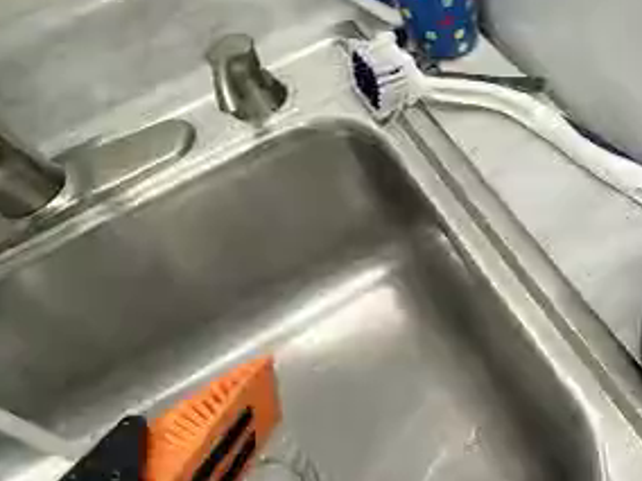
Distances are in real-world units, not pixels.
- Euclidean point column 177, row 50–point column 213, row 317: 26.6 centimetres
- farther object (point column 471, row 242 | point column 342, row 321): Point column 342, row 321
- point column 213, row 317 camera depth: 62.1 centimetres
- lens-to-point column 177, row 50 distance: 56.7 centimetres
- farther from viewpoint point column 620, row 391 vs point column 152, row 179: Point column 152, row 179
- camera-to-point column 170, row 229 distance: 54.1 centimetres
